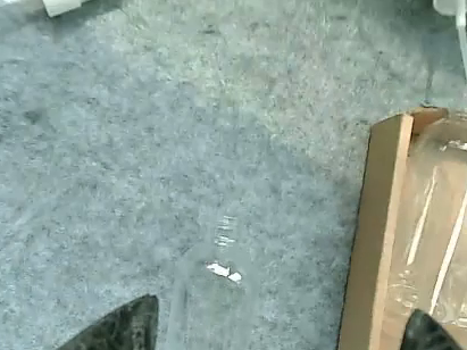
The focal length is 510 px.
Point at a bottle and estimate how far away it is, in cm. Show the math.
Position in the image: (214, 300)
Opposite edges: (169, 324), (248, 336)
Size in pixels = sqrt((248 - 169)^2 + (336 - 324)^2) = 80 px
Real size: about 4.5 cm
Distance = focal length * real size / size in pixels = 510 * 4.5 / 80 = 28.7 cm
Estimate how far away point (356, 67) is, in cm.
27.8
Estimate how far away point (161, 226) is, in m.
0.277
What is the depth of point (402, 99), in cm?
28.1
